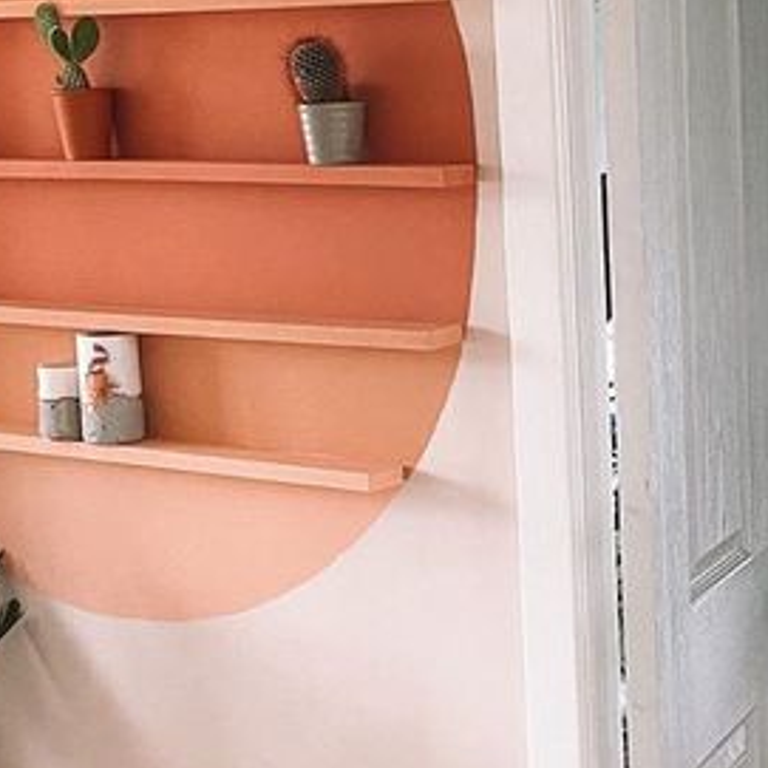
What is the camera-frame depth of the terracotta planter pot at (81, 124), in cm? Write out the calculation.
Edge pixels: (85, 86), (84, 163)
True span parallel to the image plane ≈ 8.6 cm
Apparent span = √((85 − 84)² + (163 − 86)²) = 77 px
Focal length ≈ 2090 px
Distance from the camera = focal length × true span ÷ apparent span = 2090 × 8.6 ÷ 77 = 233.4 cm
